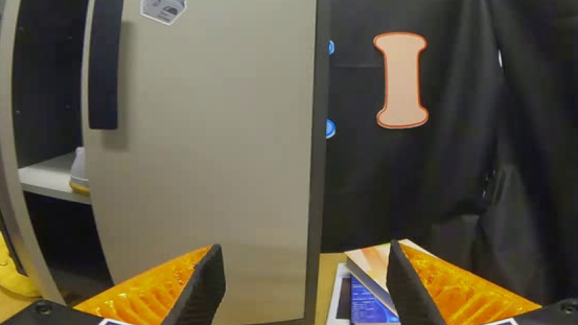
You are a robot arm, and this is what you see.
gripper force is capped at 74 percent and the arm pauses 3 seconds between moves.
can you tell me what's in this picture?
a partly open cabinet with a silvery door stands in front of black fabric, with some flat printed items low down and two orange gripper fingers at the bottom edge.
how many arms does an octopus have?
eight arms
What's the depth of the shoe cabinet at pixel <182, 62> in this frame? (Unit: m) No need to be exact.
Roughly 0.30 m
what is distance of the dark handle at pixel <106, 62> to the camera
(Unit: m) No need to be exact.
Roughly 0.26 m
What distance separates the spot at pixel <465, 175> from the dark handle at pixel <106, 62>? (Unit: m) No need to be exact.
Roughly 1.00 m
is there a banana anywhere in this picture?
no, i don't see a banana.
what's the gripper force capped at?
the gripper force is capped at 74 percent.
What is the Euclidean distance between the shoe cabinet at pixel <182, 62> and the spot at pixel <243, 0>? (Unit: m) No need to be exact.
Roughly 0.09 m
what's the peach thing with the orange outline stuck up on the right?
a cutout of the letter i
